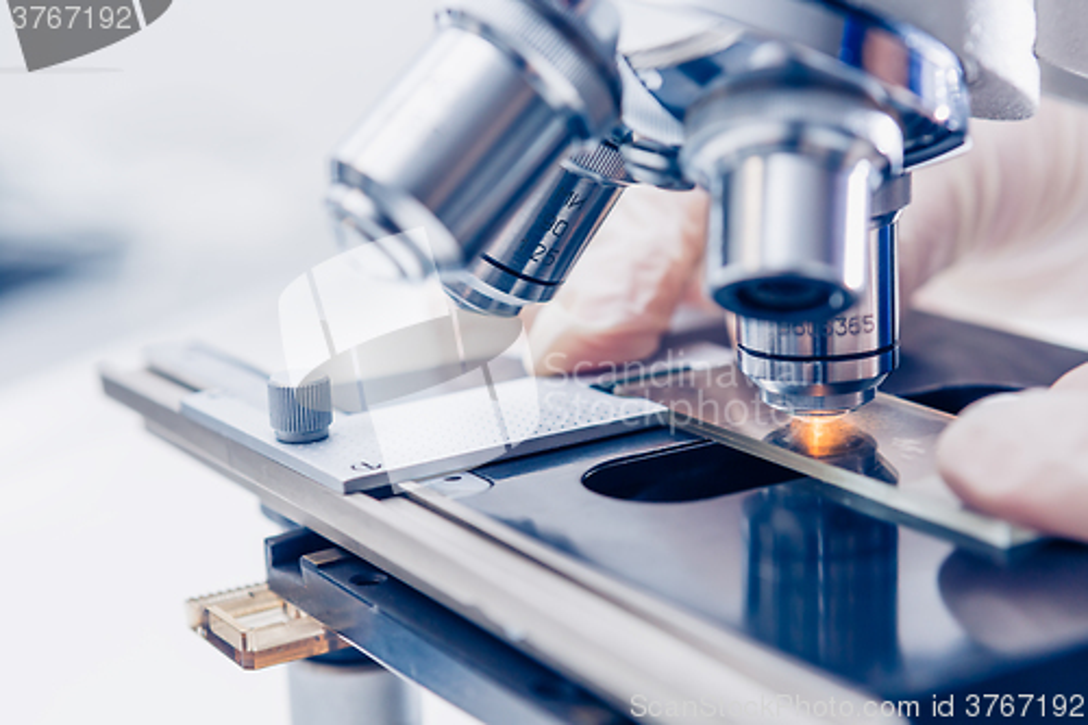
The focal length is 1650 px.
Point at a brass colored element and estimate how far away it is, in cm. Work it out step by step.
Location: (260, 628)
Edge pixels: (186, 608), (347, 645)
Span in the image = sqrt((347 - 186)**2 + (645 - 608)**2) = 165 px
Actual span ~ 2.6 cm
Distance = focal length * actual span / span in the image = 1650 * 2.6 / 165 = 26.0 cm
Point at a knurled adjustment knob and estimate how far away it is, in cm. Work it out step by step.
Location: (299, 408)
Edge pixels: (281, 373), (316, 438)
Span in the image = sqrt((316 - 281)**2 + (438 - 373)**2) = 74 px
Actual span ~ 1.2 cm
Distance = focal length * actual span / span in the image = 1650 * 1.2 / 74 = 26.8 cm
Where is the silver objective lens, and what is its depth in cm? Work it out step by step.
Location: (838, 338)
Edge pixels: (780, 408), (908, 177)
Span in the image = sqrt((908 - 780)**2 + (408 - 177)**2) = 264 px
Actual span ~ 3.7 cm
Distance = focal length * actual span / span in the image = 1650 * 3.7 / 264 = 23.1 cm
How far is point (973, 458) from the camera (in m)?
0.222
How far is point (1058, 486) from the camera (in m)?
0.213
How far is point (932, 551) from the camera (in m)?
0.224
